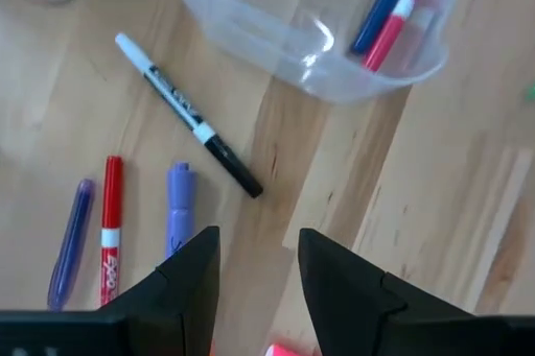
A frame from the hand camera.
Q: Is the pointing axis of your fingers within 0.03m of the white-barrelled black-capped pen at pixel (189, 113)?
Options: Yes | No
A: No
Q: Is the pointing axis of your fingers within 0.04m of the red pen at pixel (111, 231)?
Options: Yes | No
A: No
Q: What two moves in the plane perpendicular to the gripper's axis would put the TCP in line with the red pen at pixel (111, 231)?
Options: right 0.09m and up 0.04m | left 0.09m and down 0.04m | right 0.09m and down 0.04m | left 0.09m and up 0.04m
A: left 0.09m and down 0.04m
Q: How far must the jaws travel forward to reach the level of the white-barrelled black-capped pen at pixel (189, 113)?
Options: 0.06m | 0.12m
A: 0.12m
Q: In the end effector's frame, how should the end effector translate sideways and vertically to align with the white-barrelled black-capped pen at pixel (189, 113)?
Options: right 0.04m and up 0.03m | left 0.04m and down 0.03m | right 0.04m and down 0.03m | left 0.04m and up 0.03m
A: left 0.04m and up 0.03m
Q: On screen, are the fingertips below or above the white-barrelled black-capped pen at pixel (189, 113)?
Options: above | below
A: below
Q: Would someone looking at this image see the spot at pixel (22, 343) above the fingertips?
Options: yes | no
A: no
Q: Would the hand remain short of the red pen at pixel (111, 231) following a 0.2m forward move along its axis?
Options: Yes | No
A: No
